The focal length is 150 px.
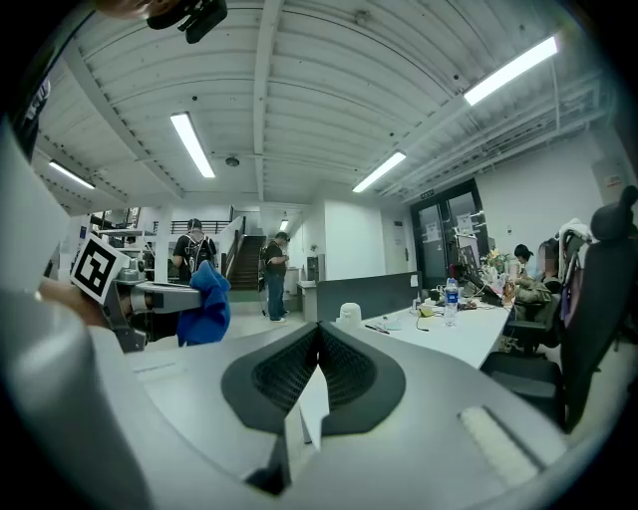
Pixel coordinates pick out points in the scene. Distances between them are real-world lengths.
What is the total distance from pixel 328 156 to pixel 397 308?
2.492m

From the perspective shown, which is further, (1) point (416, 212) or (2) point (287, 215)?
(2) point (287, 215)

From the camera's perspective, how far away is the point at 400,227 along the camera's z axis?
143.72 inches

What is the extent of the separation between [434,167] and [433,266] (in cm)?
235.7

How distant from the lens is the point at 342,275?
2.899 metres

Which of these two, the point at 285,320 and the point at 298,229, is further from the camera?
the point at 298,229

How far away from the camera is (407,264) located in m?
3.553

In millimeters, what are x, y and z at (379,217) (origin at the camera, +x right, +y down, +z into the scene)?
(1414, -743, 3397)

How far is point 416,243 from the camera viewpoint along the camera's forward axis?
3723mm

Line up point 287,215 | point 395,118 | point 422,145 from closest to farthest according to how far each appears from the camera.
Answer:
point 395,118 < point 422,145 < point 287,215

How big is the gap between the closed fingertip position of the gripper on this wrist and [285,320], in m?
2.967

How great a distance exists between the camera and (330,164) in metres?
2.511

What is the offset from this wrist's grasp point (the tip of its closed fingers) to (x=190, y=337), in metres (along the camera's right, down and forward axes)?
(-0.159, 0.061, 0.036)

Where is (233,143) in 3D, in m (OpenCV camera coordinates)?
(-1.302, -1.596, 1.833)

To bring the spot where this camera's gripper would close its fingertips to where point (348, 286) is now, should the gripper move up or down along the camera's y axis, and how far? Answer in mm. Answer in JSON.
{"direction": "down", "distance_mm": 145}

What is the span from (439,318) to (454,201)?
3498 millimetres

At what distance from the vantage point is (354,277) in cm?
297.2

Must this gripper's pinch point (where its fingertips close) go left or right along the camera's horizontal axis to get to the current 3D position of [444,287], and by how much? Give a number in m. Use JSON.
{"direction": "right", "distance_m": 1.080}

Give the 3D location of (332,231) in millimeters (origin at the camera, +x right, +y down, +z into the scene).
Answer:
(254, -345, 2959)

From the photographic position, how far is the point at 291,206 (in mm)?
3899

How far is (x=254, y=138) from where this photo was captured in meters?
1.613

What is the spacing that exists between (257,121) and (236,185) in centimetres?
204.7

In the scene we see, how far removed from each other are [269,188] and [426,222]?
13.336 feet

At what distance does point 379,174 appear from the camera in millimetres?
2148

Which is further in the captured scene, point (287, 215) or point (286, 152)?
point (287, 215)

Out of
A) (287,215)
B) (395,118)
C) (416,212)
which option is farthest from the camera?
(287,215)

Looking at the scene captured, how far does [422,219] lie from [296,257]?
12.617ft
